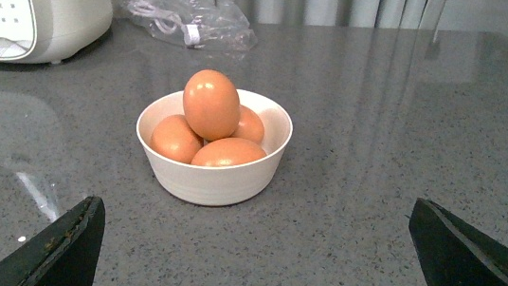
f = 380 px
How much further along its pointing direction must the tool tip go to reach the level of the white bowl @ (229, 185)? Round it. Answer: around 13 cm
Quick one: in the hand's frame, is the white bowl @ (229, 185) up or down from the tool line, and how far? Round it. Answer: down by 10 cm
